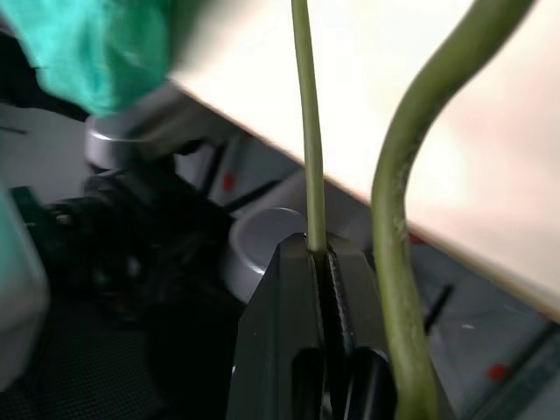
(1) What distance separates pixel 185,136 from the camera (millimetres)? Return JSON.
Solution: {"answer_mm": 409}
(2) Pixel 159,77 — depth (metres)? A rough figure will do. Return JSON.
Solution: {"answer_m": 0.19}
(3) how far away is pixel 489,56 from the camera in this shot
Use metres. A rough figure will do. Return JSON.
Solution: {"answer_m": 0.05}
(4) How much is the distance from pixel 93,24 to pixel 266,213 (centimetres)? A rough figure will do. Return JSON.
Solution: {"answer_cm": 18}
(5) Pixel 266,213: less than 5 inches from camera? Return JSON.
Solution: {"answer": false}
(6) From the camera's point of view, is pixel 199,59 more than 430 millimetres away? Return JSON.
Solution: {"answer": false}
